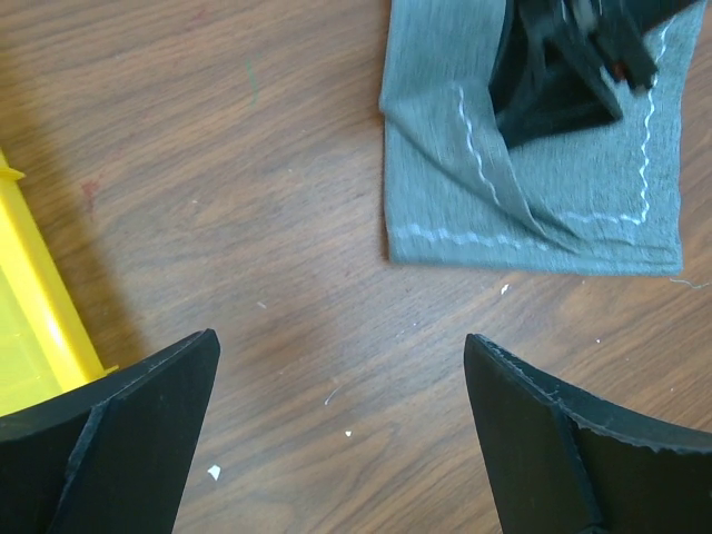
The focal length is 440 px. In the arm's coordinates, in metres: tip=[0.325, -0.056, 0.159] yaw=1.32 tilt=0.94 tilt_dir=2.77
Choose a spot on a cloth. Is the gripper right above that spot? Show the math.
Cloth: at (584, 203)
Spot straight below the gripper: (313, 326)
Offset right in the image ~ 0.207 m
Offset up in the image ~ 0.093 m
Image right, in the arm's axes = (cos(yaw), sin(yaw)) = (cos(1.32), sin(1.32)) = (0.248, 0.969)
Image up, in the arm's axes = (-sin(yaw), cos(yaw)) = (-0.969, 0.248)
Move = offset right * image right + offset up * image up = 0.207 * (0.248, 0.969) + 0.093 * (-0.969, 0.248) = (-0.039, 0.224) m
New position = tip + move = (0.325, -0.056) + (-0.039, 0.224) = (0.286, 0.168) m
Length of the move = sqrt((-0.039)**2 + 0.224**2) = 0.227 m
Lined up (within 0.02 m)? 0.227 >= 0.02, so no
